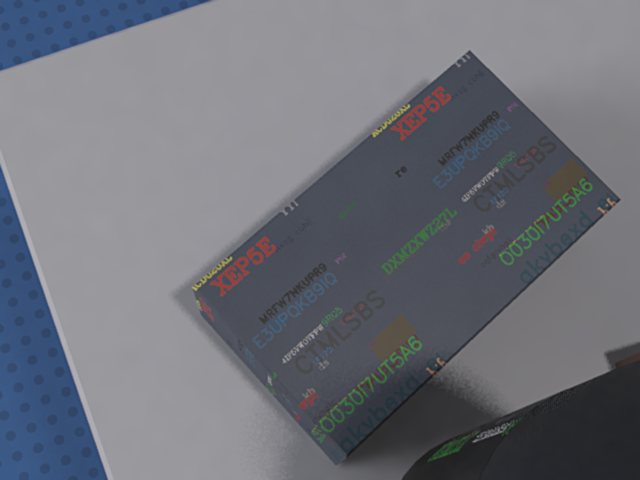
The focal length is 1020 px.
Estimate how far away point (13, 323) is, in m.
1.072
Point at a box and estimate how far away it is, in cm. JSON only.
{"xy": [401, 255], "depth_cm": 33.0}
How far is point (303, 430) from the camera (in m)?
0.362
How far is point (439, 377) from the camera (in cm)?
36.9
